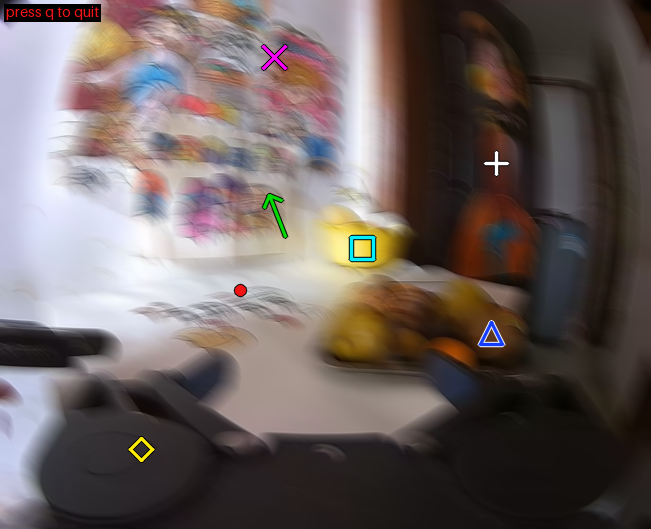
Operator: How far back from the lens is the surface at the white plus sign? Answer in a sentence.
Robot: In camera coordinates, the surface at the white plus sign has a depth of 101.2 centimeters.
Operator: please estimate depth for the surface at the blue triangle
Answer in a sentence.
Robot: The distance from the camera to the surface at the blue triangle comes out to 22.9 centimeters.
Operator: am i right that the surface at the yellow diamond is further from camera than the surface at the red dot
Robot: No.
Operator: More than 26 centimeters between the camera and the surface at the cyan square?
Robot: Yes.
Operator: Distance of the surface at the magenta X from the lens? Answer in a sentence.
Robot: In this image, the depth of the surface at the magenta X is roughly 54.4 centimeters.
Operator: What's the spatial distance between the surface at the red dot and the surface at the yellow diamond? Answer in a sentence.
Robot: Going straight from the surface at the red dot to the surface at the yellow diamond covers 45.0 centimeters.
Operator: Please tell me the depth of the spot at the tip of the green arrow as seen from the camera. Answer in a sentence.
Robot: Seen from the camera, the spot at the tip of the green arrow lies at a depth of 62.3 centimeters.
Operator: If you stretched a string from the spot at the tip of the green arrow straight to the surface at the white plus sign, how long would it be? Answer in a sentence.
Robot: A straight line from the spot at the tip of the green arrow to the surface at the white plus sign would be 93.0 centimeters long.
